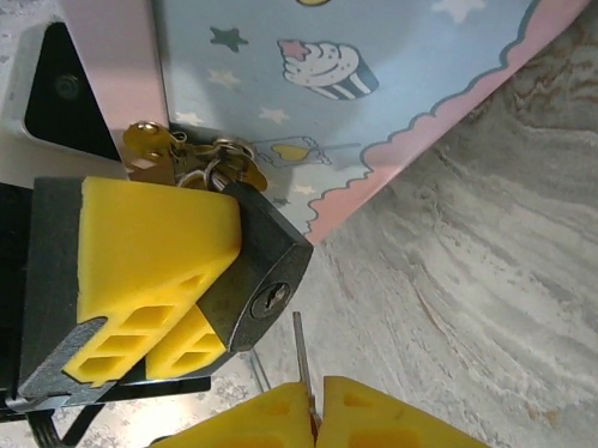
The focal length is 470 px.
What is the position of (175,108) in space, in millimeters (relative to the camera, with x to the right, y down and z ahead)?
(-27, -25, 102)

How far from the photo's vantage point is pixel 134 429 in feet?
2.264

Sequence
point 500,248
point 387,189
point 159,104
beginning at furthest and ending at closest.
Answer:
point 387,189, point 500,248, point 159,104

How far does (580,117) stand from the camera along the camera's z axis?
10.3cm

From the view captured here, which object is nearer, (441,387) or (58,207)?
(58,207)

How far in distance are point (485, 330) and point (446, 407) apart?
1.63 inches

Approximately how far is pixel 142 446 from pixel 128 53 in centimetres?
73.4

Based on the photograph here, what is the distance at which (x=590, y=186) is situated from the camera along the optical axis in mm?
101

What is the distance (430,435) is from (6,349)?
128 mm

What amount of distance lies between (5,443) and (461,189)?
746mm

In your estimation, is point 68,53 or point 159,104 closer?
point 159,104

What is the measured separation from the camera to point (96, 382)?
13.3 cm

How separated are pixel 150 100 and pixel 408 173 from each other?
11.5 cm

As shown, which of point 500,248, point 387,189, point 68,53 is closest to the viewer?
point 500,248

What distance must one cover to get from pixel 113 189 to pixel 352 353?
186 mm

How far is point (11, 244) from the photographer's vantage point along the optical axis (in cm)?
14.2

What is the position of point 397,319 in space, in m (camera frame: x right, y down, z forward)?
(0.043, 0.041, 0.201)

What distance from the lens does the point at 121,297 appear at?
10.2cm

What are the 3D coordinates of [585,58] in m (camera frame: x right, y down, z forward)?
(0.063, -0.036, 0.101)

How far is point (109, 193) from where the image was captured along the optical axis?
0.107 meters

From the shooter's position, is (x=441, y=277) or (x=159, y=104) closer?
(x=159, y=104)

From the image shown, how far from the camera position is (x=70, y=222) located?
0.111 m

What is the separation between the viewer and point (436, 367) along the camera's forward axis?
0.169 m
